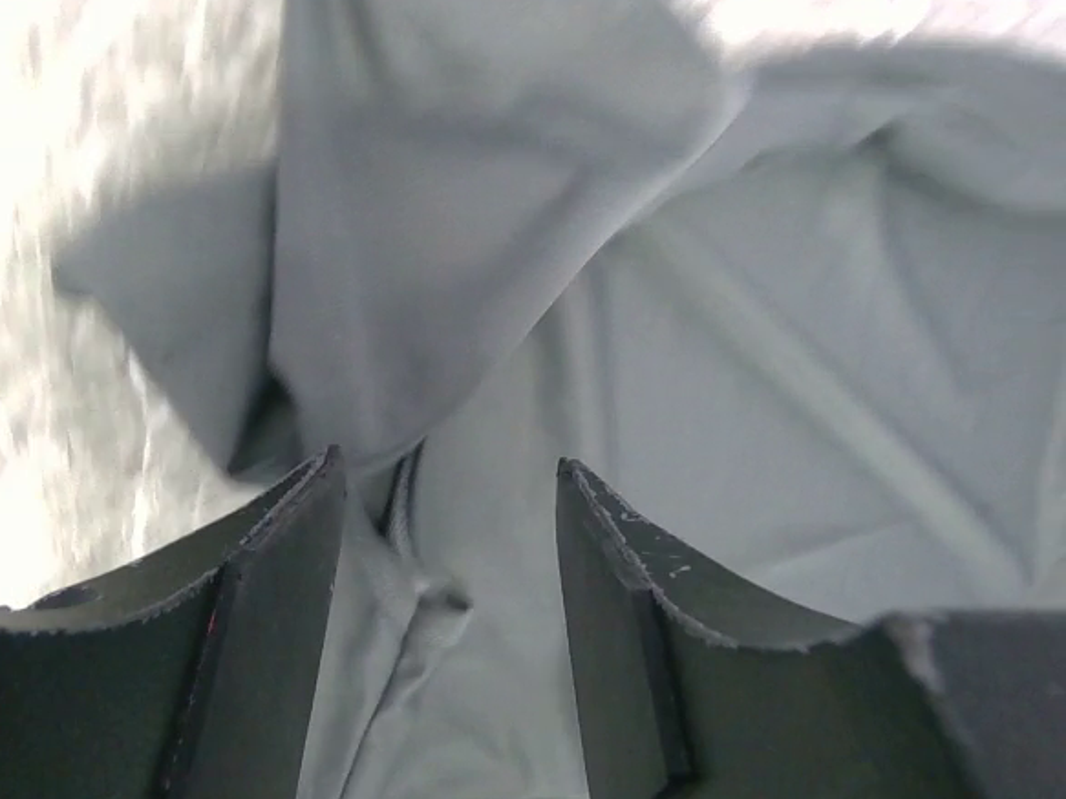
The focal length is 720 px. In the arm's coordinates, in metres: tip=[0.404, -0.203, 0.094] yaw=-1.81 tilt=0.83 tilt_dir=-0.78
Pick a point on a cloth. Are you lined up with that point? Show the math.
Cloth: at (763, 291)
Where the gripper would land if lowered vertically: (335, 400)
Gap right in the image ≈ 0.185 m
Gap up in the image ≈ 0.029 m
Image right, in the arm's axes = (cos(yaw), sin(yaw)) = (cos(-1.81), sin(-1.81)) = (-0.237, -0.972)
Image up, in the arm's axes = (-sin(yaw), cos(yaw)) = (0.972, -0.237)
Move = gap right · image right + gap up · image up = 0.185 · (-0.237, -0.972) + 0.029 · (0.972, -0.237) = (-0.016, -0.187) m
Target = tip + move = (0.404, -0.203) + (-0.016, -0.187) = (0.388, -0.390) m
Length of the move = √((-0.016)² + (-0.187)²) = 0.188 m
Lined up (within 0.02 m)? 0.188 ≥ 0.02, so no
